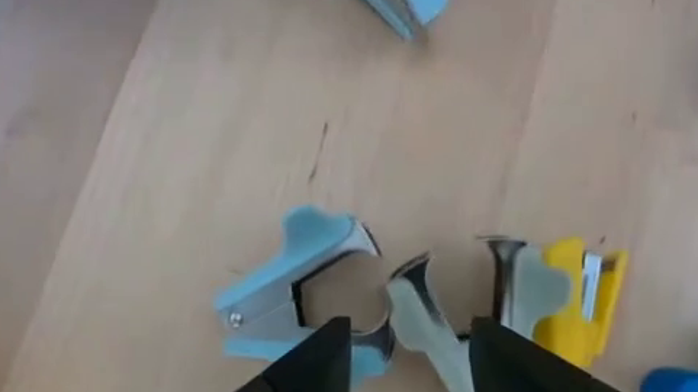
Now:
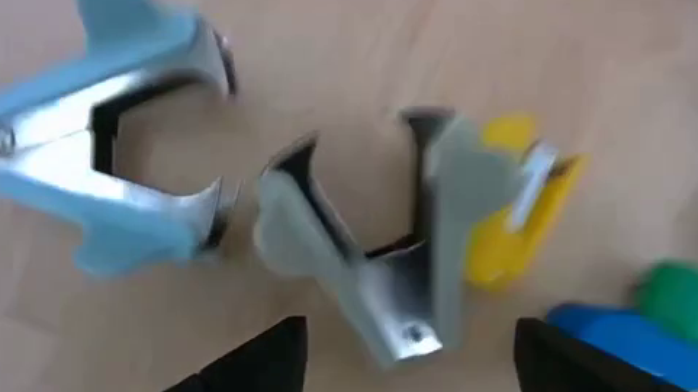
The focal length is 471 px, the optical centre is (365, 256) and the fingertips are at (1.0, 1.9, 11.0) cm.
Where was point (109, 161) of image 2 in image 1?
[303, 318]
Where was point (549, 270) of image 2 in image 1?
[635, 344]
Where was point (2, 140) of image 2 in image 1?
[234, 319]
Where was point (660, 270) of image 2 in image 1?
out of view
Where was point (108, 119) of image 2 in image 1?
[297, 289]
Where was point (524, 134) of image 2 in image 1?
[578, 248]
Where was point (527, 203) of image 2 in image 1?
[590, 297]
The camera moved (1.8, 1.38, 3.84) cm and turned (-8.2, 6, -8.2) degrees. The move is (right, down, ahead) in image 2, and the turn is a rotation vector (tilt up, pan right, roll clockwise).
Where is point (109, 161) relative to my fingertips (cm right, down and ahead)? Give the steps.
Match in image 1: (303, 318)
Lens distortion: small
Corrected for the turn = (303, 318) rotated by (8.2, -6, 8.2) degrees = (249, 238)
Parallax in x = 249 − 109 = 140 px
Pixels from centre = 249 − 365 = -116 px
Depth = (focal length × move right − pixels from centre × move ahead) / parallax = (471 × 1.8 − (-116) × 3.84) / 140 = (847.8 − (-445.44)) / 140 = 1293.24 / 140 = 9.2 cm
Right of the camera = (x − centre x) × depth / focal length = (109 − 365) × 9.2 / 471 = -5.0 cm
Down from the camera = (y − centre y) × depth / focal length = (161 − 256) × 9.2 / 471 = -1.9 cm
Offset = (right, down, depth) − fingertips = (-5.0, -1.9, 9.2) − (1.0, 1.9, 11.0) = (-6.0, -3.8, -1.8) cm
If I closed now, would that point be between the fingertips? no
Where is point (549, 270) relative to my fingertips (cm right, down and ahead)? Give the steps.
Match in image 1: (635, 344)
Lens distortion: small
Corrected for the turn = (635, 344) rotated by (8.2, -6, 8.2) degrees = (559, 305)
Parallax in y = 305 − 270 = 35 px
Pixels from centre = 305 − 256 = 49 px
Depth = (focal length × move down − pixels from centre × move ahead) / parallax = (471 × 1.38 − 49 × 3.84) / 35 = (649.98 − 188.16) / 35 = 461.82 / 35 = 13.2 cm
Right of the camera = (x − centre x) × depth / focal length = (549 − 365) × 13.2 / 471 = 5.2 cm
Down from the camera = (y − centre y) × depth / focal length = (270 − 256) × 13.2 / 471 = 0.4 cm
Offset = (right, down, depth) − fingertips = (5.2, 0.4, 13.2) − (1.0, 1.9, 11.0) = (4.2, -1.5, 2.2) cm
If I closed now, would that point be between the fingertips? no
